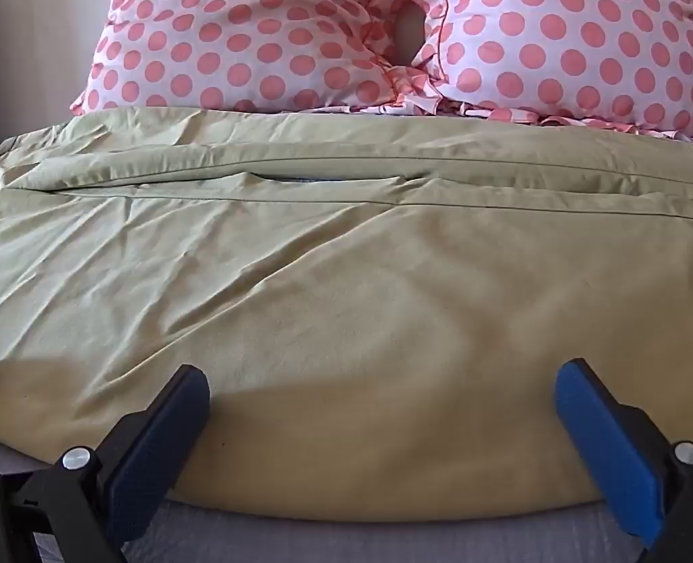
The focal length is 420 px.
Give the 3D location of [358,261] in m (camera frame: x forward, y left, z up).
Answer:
(0.176, -0.005, 0.009)

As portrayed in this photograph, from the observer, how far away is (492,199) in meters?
0.22

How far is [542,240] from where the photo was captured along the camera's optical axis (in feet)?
0.59

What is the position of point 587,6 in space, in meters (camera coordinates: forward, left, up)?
(0.310, -0.249, 0.286)

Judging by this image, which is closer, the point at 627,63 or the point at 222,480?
the point at 222,480

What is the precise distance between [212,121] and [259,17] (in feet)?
0.50

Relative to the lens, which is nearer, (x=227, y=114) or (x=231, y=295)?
(x=231, y=295)

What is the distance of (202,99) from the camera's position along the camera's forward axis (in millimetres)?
423

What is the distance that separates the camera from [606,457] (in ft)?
0.24

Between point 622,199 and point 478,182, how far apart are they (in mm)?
96

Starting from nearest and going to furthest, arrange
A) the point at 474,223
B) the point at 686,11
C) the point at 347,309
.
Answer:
the point at 347,309 → the point at 474,223 → the point at 686,11

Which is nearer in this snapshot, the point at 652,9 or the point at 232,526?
the point at 232,526

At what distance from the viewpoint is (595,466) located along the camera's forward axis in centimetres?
7.8

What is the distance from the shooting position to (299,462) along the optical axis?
10.1 centimetres

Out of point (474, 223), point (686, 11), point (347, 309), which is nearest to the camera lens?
point (347, 309)

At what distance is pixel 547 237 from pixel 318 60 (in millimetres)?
351

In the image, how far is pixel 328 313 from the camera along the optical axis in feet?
0.49

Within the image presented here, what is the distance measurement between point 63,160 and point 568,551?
15.56 inches

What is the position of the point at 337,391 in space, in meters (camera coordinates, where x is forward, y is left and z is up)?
(0.120, 0.003, -0.032)

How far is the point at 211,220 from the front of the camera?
0.714ft

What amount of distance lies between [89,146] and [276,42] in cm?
24.6

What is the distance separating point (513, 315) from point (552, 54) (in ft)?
1.15

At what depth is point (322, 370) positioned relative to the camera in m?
0.13
